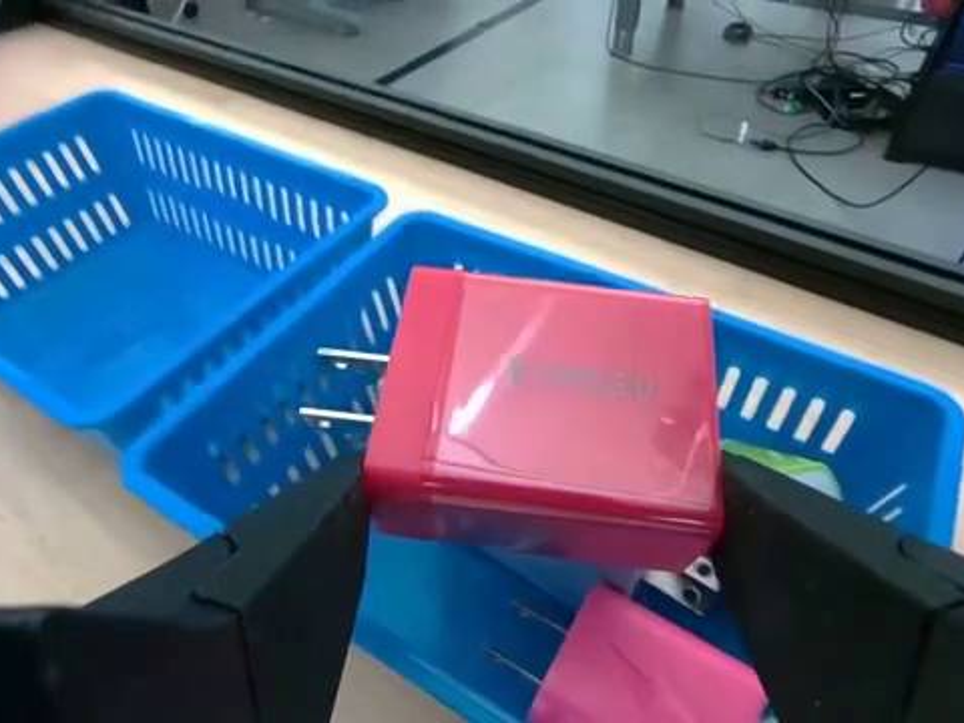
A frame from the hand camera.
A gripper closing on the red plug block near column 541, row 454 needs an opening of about 51 millimetres.
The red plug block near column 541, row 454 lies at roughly 95 millimetres from the camera.
